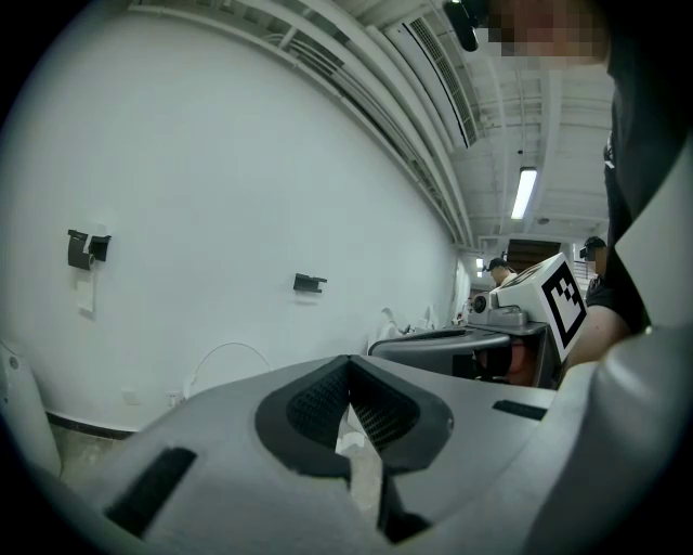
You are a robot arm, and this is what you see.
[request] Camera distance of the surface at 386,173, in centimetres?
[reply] 147.0 centimetres
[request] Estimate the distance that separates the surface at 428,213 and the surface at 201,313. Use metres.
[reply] 2.829 metres
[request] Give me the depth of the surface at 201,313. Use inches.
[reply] 23.7 inches
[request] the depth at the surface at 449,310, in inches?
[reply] 158.6 inches
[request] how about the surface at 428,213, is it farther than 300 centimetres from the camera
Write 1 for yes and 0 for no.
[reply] 0
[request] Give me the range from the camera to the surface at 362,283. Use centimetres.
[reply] 134.6 centimetres
